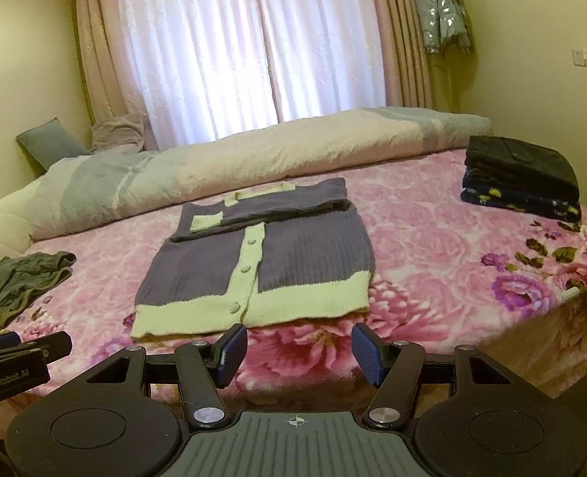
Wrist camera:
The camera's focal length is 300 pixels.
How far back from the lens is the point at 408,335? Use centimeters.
33 centimeters.
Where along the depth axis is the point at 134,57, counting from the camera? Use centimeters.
169 centimeters.
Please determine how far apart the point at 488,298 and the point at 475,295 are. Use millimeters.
20 millimeters.
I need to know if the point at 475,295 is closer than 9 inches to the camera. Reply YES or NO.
NO.
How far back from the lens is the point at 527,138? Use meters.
1.42 meters.
